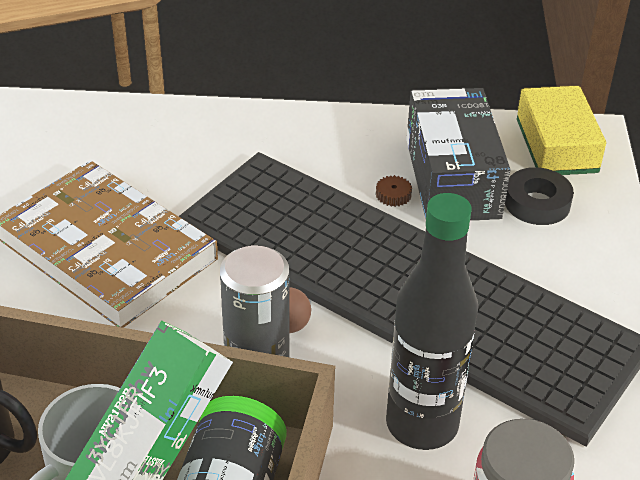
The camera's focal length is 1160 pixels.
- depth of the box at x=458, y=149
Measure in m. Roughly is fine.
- Approximately 1.11 meters
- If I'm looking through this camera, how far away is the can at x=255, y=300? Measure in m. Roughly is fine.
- Approximately 0.87 meters
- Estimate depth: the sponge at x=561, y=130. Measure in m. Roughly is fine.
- Approximately 1.17 meters
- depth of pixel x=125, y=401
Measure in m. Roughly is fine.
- Approximately 0.77 meters
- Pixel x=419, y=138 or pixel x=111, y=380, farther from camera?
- Pixel x=419, y=138
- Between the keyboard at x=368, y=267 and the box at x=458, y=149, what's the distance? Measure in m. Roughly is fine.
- Approximately 0.15 meters
